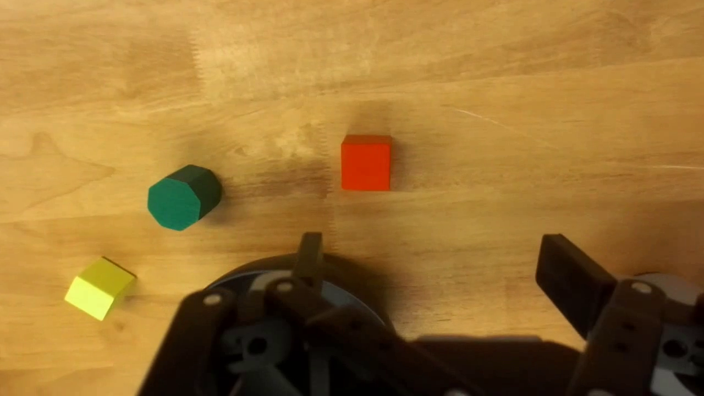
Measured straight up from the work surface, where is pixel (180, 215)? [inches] Approximately 1.5 inches.
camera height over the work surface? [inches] Approximately 11.3 inches.
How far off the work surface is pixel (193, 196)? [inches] Approximately 1.5 inches.
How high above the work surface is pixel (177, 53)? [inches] Approximately 0.0 inches.
